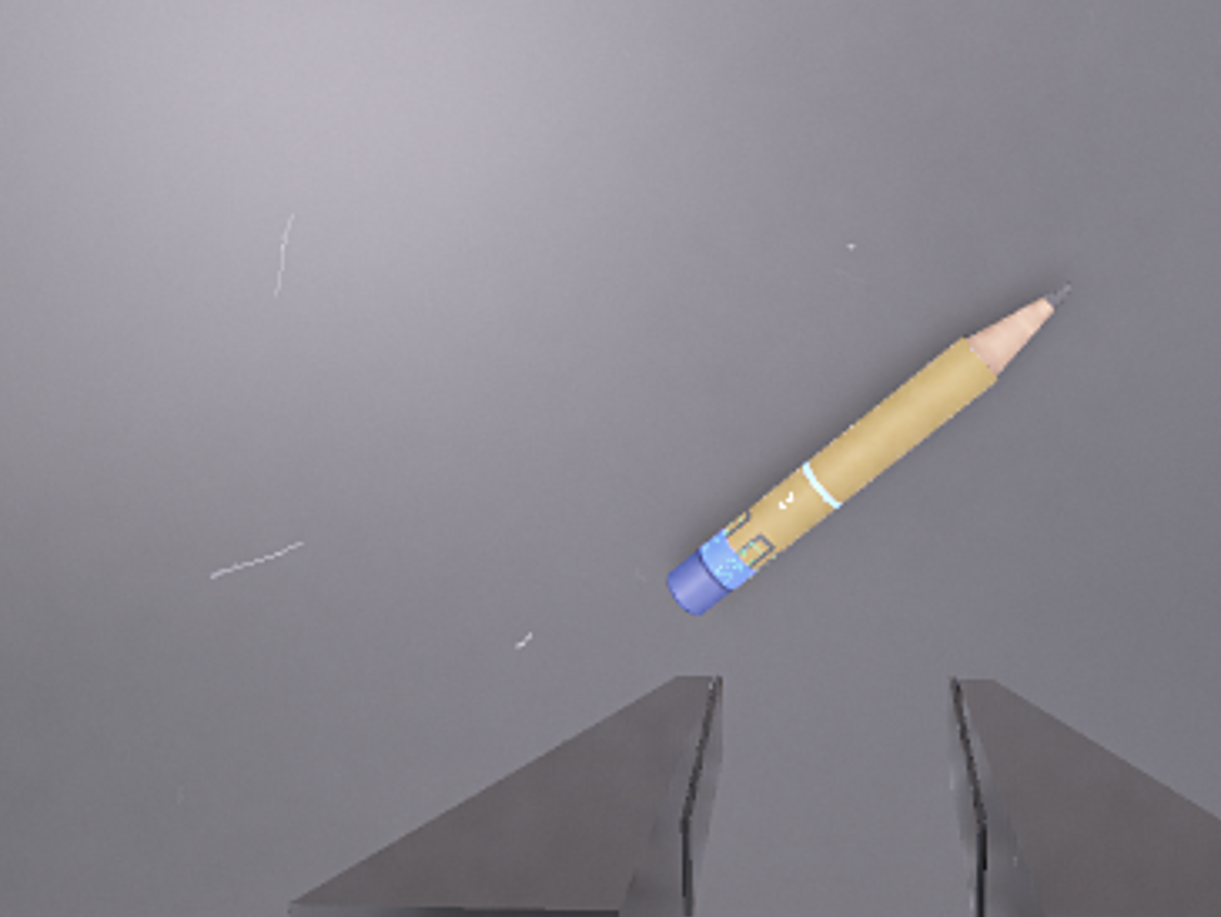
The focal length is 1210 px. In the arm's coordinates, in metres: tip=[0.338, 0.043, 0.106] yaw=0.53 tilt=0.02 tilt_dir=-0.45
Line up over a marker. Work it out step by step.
Marker: at (854, 460)
Where the gripper would land: (830, 460)
Offset right in the picture ~ 0.005 m
Offset up in the picture ~ 0.001 m
Picture right, in the arm's axes = (cos(yaw), sin(yaw)) = (cos(0.53), sin(0.53)) = (0.863, 0.506)
Picture up, in the arm's axes = (-sin(yaw), cos(yaw)) = (-0.506, 0.863)
Move = offset right * picture right + offset up * picture up = 0.005 * (0.863, 0.506) + 0.001 * (-0.506, 0.863) = (0.004, 0.003) m
Target = tip + move = (0.338, 0.043) + (0.004, 0.003) = (0.342, 0.046) m
Distance to move = sqrt(0.004**2 + 0.003**2) = 0.005 m
Lined up before moving (within 0.02 m)? 0.005 < 0.02, so yes
